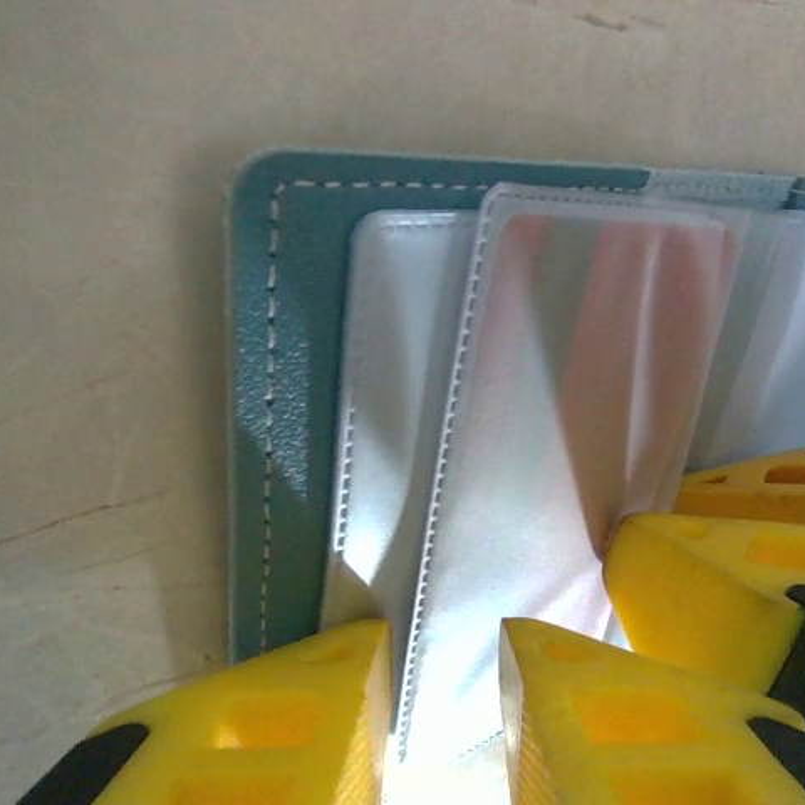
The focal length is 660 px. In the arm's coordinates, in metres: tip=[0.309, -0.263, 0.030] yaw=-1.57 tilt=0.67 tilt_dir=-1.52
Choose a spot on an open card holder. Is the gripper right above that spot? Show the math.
Open card holder: at (272, 421)
Going straight down, the gripper lands at: (418, 630)
Offset right in the picture ≈ -0.018 m
Offset up in the picture ≈ 0.039 m
Picture right, in the arm's axes = (cos(yaw), sin(yaw)) = (cos(-1.57), sin(-1.57)) = (0.001, -1.000)
Picture up, in the arm's axes = (-sin(yaw), cos(yaw)) = (1.000, 0.001)
Move = offset right × picture right + offset up × picture up = -0.018 × (0.001, -1.000) + 0.039 × (1.000, 0.001) = (0.039, 0.018) m
Goal = tip + move = (0.309, -0.263) + (0.039, 0.018) = (0.348, -0.245) m
Distance to move = √(0.039² + 0.018²) = 0.043 m
Lined up (within 0.02 m)? 0.043 ≥ 0.02, so no
